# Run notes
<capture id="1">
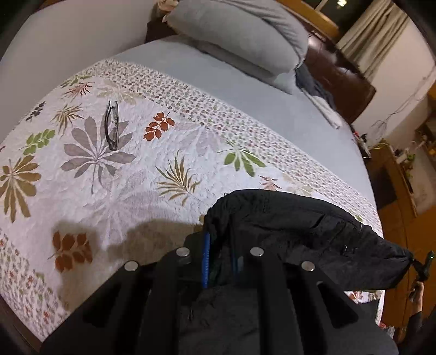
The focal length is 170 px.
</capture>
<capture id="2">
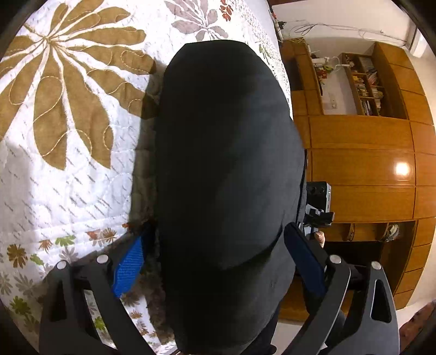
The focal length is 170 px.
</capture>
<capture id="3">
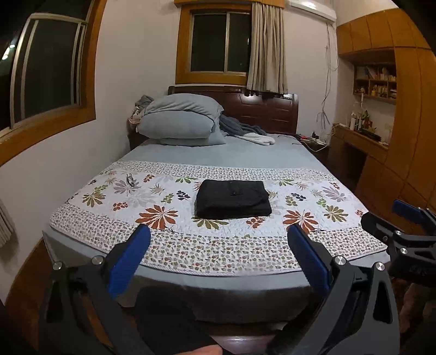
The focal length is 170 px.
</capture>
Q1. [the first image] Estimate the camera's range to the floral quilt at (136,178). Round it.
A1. Approx. 30cm

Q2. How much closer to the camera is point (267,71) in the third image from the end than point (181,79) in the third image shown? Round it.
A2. 144cm

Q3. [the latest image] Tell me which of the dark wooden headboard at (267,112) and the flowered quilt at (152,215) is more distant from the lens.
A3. The dark wooden headboard

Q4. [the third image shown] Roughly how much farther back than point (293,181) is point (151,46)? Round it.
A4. Approx. 79cm

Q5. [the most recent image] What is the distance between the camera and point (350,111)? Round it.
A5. Approx. 214cm

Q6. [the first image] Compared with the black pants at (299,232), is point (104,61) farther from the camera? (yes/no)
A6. Yes

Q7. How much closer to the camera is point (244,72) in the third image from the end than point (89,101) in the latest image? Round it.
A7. 42cm

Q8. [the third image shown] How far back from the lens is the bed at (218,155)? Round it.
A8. Approx. 145cm

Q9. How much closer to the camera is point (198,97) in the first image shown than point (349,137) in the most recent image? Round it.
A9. 141cm

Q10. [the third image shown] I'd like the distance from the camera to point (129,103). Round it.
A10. Approx. 202cm

